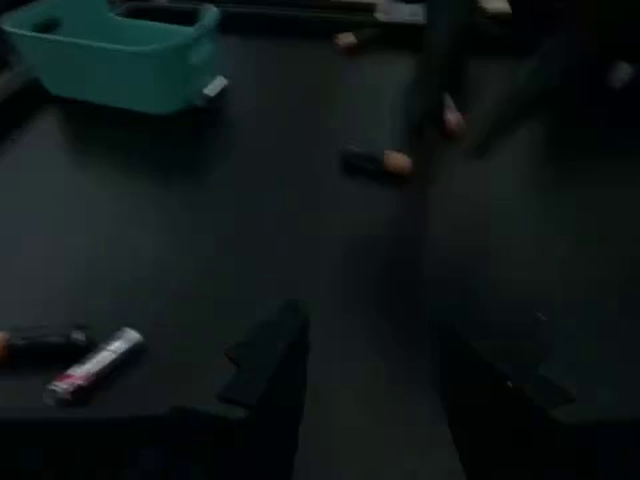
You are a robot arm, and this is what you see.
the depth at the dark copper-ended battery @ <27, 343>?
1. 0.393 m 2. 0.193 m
2
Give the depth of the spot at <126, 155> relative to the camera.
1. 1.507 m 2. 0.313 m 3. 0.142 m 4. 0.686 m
2
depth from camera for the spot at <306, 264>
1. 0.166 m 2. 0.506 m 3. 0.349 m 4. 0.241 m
4
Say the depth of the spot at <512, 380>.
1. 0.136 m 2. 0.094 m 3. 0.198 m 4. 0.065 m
4
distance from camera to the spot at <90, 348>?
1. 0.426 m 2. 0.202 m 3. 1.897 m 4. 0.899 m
2
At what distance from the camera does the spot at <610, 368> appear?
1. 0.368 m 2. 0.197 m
2
